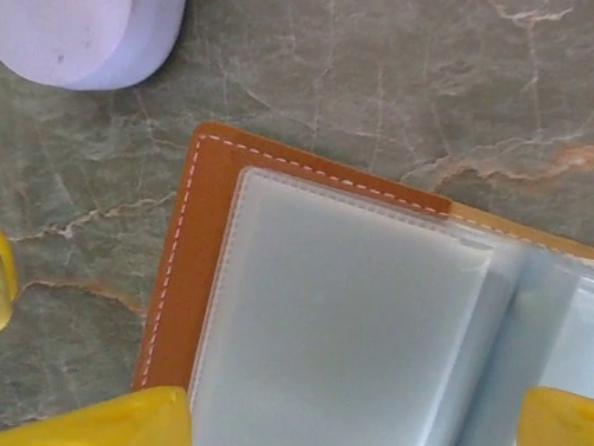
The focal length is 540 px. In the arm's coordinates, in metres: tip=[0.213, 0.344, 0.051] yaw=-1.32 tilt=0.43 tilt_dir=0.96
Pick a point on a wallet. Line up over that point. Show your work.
Wallet: at (357, 325)
Going straight down, the gripper lands at: (387, 358)
Gap right in the image ≈ -0.007 m
Gap up in the image ≈ 0.007 m
Image right, in the arm's axes = (cos(yaw), sin(yaw)) = (cos(-1.32), sin(-1.32)) = (0.248, -0.969)
Image up, in the arm's axes = (-sin(yaw), cos(yaw)) = (0.969, 0.248)
Move = gap right × image right + gap up × image up = -0.007 × (0.248, -0.969) + 0.007 × (0.969, 0.248) = (0.005, 0.009) m
Target = tip + move = (0.213, 0.344) + (0.005, 0.009) = (0.218, 0.353) m
Length of the move = √(0.005² + 0.009²) = 0.010 m
Lined up before the move (within 0.02 m)? 0.010 < 0.02, so yes
